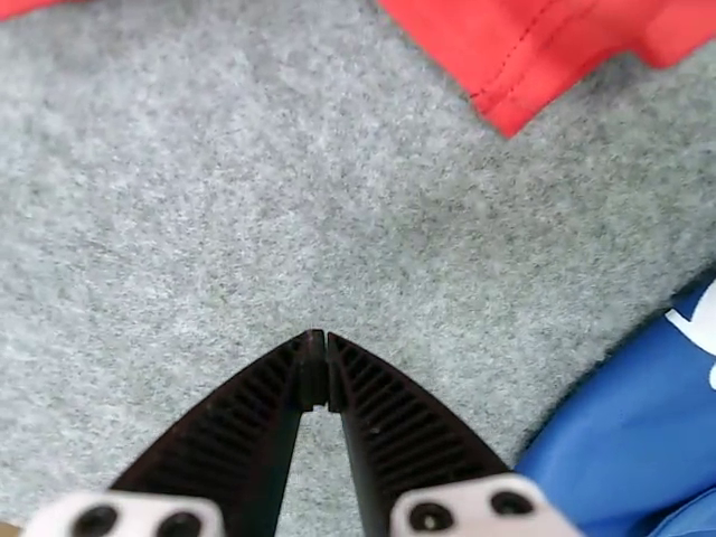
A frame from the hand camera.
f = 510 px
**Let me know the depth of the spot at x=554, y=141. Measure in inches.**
approx. 5.8 in

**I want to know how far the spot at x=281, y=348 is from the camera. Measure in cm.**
approx. 12.4 cm

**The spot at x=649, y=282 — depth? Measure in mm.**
approx. 171 mm

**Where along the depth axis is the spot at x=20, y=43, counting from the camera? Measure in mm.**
approx. 132 mm

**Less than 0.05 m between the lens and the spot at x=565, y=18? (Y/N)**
N

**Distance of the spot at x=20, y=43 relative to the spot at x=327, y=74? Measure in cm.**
approx. 8.0 cm

